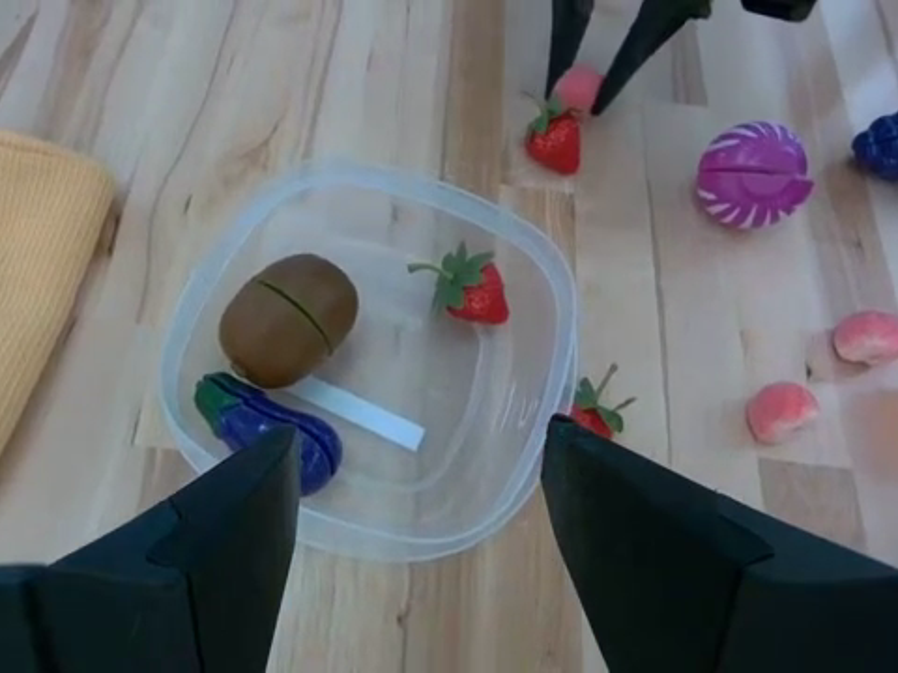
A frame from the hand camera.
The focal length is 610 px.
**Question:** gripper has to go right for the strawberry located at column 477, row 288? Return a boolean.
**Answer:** True

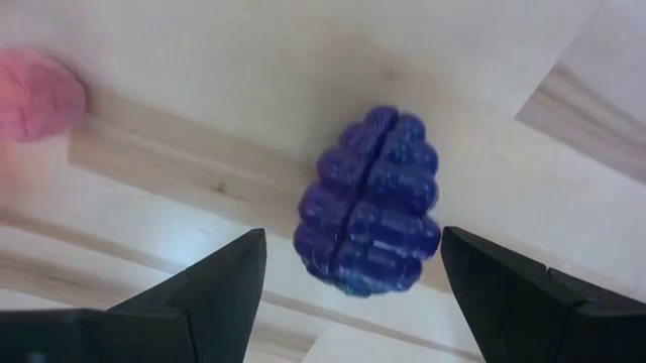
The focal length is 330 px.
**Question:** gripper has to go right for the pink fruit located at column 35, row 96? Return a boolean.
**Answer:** False

